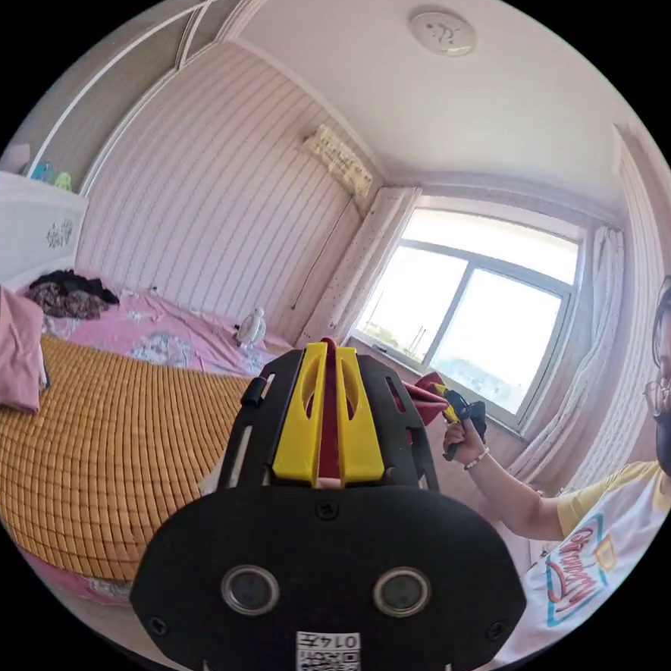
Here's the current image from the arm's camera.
camera range to the surface at (x=416, y=515) = 0.04m.
depth to the striped wall @ (x=211, y=198) = 1.96m.
the surface at (x=205, y=212)–the surface at (x=377, y=506) distance = 2.89m.
